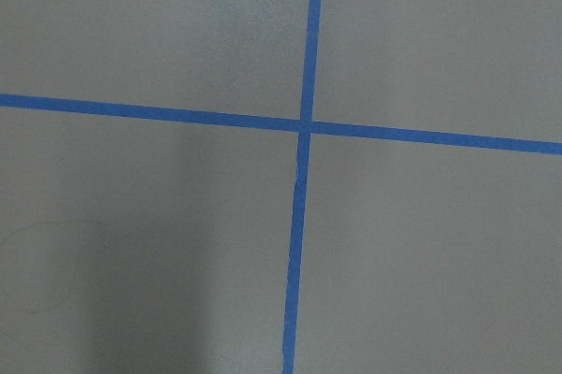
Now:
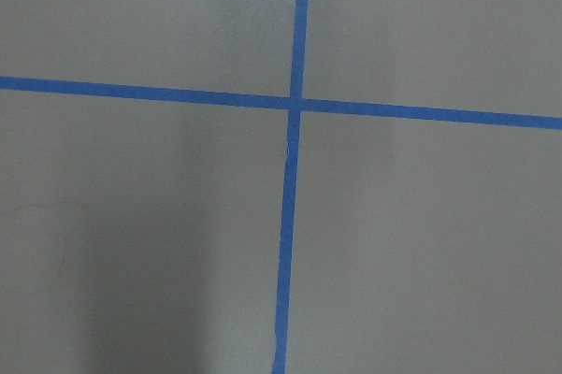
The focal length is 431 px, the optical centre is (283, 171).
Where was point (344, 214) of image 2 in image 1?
[351, 235]
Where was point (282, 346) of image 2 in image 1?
[289, 365]
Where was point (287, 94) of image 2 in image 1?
[298, 117]
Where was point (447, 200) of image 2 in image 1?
[451, 222]
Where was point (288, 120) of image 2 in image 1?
[298, 142]
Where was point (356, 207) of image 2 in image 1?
[363, 228]
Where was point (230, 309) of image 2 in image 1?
[238, 328]
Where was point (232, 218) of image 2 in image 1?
[241, 238]
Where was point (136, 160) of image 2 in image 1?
[147, 179]
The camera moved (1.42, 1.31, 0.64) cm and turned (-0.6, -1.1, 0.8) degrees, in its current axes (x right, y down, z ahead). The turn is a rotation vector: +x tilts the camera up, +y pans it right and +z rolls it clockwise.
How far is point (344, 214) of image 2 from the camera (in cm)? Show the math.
Match in image 1: (351, 235)
Lens distortion: small
Without the rotation = (351, 235) rotated by (0.6, 1.1, -0.8) degrees = (360, 230)
Parallax in x = 360 - 344 = 16 px
Pixels from centre = 360 - 283 = 77 px
Depth = (focal length * move right - pixels from centre * move ahead) / parallax = (431 * 1.42 - 77 * 0.64) / 16 = (612.02 - 49.28) / 16 = 562.74 / 16 = 35.2 cm
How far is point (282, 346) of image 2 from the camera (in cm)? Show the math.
Match in image 1: (289, 365)
Lens distortion: small
Without the rotation = (289, 365) rotated by (0.6, 1.1, -0.8) degrees = (300, 360)
Parallax in x = 300 - 282 = 18 px
Pixels from centre = 300 - 283 = 17 px
Depth = (focal length * move right - pixels from centre * move ahead) / parallax = (431 * 1.42 - 17 * 0.64) / 18 = (612.02 - 10.88) / 18 = 601.14 / 18 = 33.4 cm
